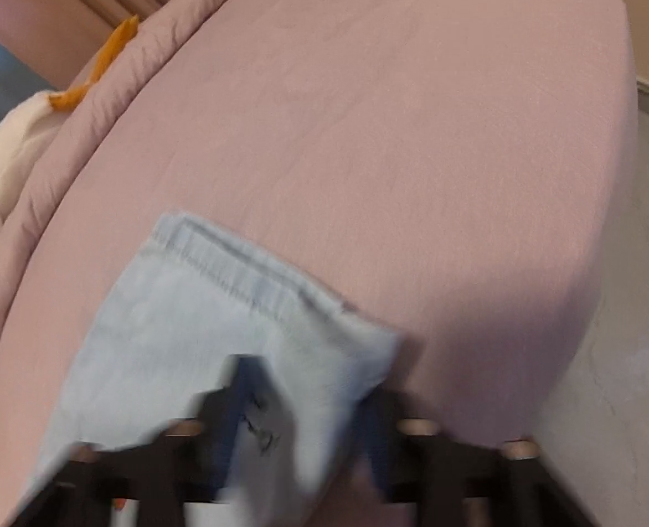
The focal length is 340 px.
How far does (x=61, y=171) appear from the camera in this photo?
0.438 meters

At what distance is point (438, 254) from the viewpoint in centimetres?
10.7

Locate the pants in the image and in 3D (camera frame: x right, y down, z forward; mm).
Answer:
(212, 329), at (-47, 28, 136)

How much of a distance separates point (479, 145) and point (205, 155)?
16.9cm

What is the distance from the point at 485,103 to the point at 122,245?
0.244 meters

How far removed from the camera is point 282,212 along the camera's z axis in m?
0.148

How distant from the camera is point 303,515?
8.7cm

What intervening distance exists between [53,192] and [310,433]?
0.593 metres

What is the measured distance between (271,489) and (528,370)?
88mm

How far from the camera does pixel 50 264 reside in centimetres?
34.1

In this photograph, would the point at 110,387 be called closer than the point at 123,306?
Yes

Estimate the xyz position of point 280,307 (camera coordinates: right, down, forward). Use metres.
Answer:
(-0.016, 0.016, 0.123)

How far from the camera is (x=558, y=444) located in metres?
0.067

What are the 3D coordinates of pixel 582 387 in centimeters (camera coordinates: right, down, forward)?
(7.2, 3.3, 7.0)

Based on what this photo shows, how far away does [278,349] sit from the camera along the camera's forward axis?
11.7cm

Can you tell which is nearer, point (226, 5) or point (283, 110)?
point (283, 110)

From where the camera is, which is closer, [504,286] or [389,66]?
[504,286]

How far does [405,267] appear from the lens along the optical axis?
111mm
